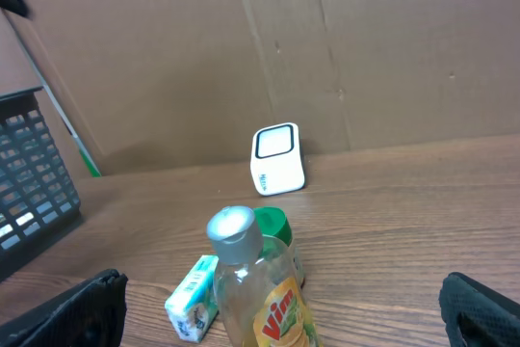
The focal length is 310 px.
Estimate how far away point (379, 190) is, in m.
0.478
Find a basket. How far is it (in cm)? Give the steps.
Position in the image: (32, 197)
Edges: (33, 94), (33, 256)
Apparent size = 256 - 94 = 162 px
Physical size ≈ 30.4 cm
Depth = focal length · physical size / apparent size = 310 · 30.4 / 162 = 58.2 cm
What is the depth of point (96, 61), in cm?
77.0
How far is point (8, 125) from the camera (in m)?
0.549
